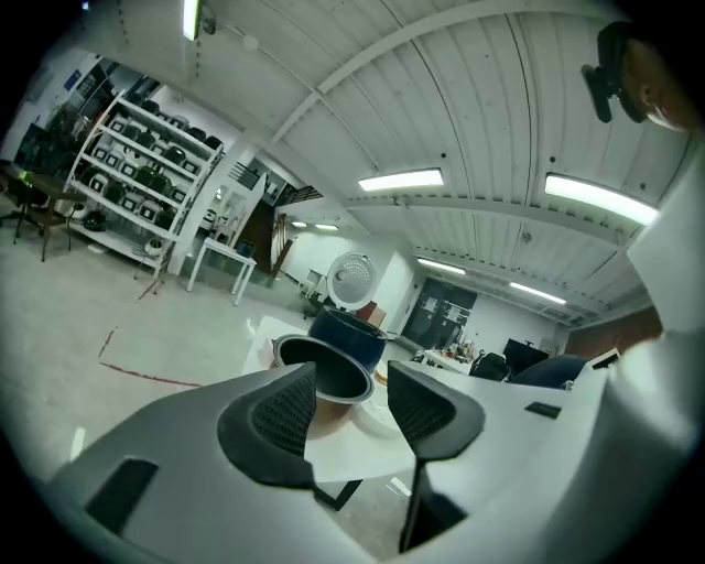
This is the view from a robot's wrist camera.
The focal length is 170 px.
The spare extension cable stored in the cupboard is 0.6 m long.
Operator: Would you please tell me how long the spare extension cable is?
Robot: 0.6 m
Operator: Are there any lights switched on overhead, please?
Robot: Yes, there are.
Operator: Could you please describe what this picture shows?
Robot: A wide-angle view past a gripper's two dark jaws shows pots on a white table in a large room with shelves and a ribbed white ceiling.
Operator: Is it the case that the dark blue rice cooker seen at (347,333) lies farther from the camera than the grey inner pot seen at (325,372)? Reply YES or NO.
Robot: YES
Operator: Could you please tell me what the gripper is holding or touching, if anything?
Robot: It seems to be the rounded grey pot.
